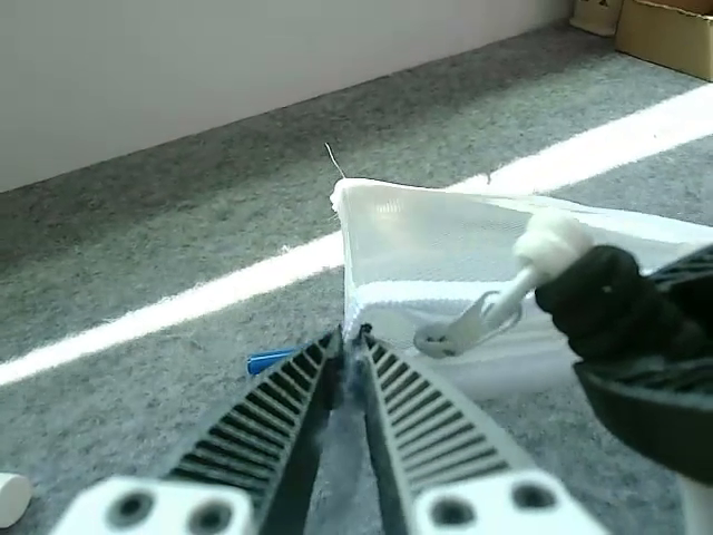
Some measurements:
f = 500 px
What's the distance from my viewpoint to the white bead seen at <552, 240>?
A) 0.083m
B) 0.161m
A)
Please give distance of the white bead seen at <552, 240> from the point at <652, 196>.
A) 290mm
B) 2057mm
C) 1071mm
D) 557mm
A)
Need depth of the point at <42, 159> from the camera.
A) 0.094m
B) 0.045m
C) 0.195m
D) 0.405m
D)
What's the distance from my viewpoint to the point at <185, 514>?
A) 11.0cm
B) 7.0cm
B)
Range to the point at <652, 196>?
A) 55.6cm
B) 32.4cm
B)
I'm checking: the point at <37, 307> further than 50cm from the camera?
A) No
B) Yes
A)
